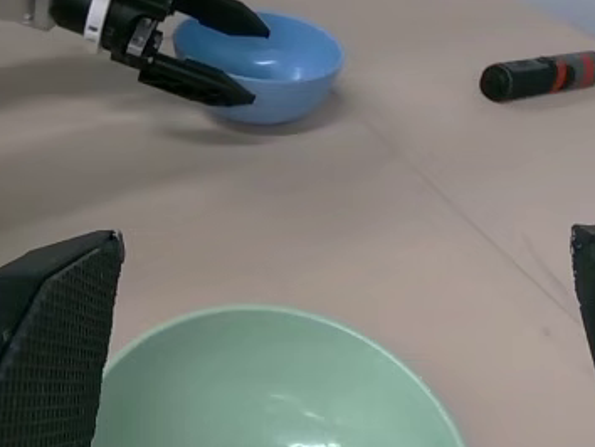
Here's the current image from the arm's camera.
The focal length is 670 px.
In three-dimensional space, how far apart are the surface at (x=252, y=373) and the surface at (x=469, y=103)? I need it in centimetres.
37
What is the range offset of the surface at (x=281, y=93) behind the surface at (x=252, y=373)? I need it in centimetres.
16
the surface at (x=118, y=42) or the surface at (x=242, y=42) nearer to camera
surface at (x=118, y=42)
For my depth test, please say which of the surface at (x=236, y=17) and the surface at (x=521, y=259) is the farther object.
surface at (x=236, y=17)
How far apart are the surface at (x=281, y=93) and the surface at (x=236, y=17) in real space, point to point? I need it in centimetres.
9
Tell me how far into the scene the surface at (x=469, y=103) sits, measured from the camera. I need it in centimetres.
56
